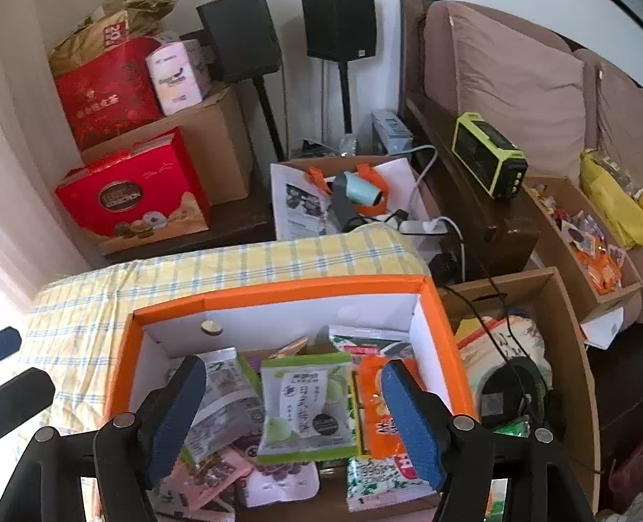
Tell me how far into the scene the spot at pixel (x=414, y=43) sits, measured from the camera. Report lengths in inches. 28.6 inches
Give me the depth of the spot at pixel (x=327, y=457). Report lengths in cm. 16.5 centimetres
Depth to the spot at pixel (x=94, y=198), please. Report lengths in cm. 51.7 centimetres
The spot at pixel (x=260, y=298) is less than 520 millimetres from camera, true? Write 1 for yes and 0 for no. 1
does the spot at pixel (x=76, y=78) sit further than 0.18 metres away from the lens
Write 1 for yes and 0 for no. 1
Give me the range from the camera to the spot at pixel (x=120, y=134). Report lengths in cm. 52.6 centimetres
